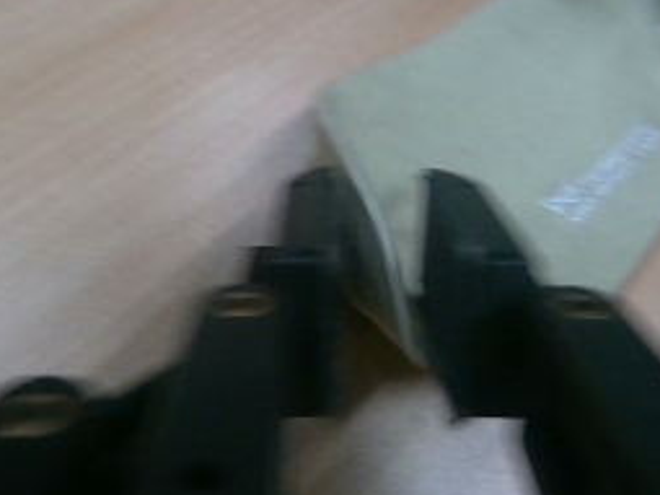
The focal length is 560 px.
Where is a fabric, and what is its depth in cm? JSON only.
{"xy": [575, 99], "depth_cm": 16.0}
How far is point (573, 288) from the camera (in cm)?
7.2
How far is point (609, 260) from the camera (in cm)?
13.5
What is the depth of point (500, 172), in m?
0.140
